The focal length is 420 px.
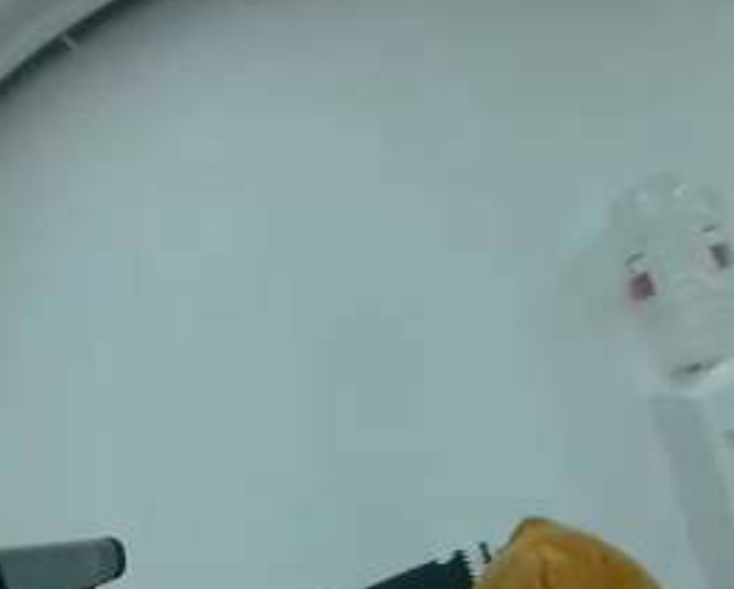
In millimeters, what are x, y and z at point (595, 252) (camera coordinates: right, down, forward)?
(560, -134, 990)

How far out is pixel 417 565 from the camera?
897 millimetres

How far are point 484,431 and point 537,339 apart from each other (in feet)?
0.858

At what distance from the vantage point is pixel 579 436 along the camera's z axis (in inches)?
34.89

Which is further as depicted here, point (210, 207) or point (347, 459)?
point (210, 207)

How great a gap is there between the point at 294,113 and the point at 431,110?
36.8cm

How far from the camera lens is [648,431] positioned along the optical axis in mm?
847

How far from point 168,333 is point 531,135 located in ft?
3.492

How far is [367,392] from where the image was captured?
1022 mm

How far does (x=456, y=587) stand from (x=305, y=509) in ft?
1.350

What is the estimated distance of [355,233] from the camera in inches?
44.21

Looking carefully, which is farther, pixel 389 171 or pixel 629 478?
pixel 389 171

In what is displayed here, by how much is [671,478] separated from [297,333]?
1.026 metres

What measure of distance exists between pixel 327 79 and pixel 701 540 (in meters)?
1.620

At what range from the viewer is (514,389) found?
0.949m

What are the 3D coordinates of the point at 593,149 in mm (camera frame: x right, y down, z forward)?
(570, -430, 1063)

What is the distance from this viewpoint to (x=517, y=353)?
38.13 inches

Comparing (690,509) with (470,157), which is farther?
(470,157)

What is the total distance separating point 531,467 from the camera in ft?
2.933

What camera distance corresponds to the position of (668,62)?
110.0cm

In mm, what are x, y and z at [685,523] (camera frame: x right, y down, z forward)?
(792, 575, 759)
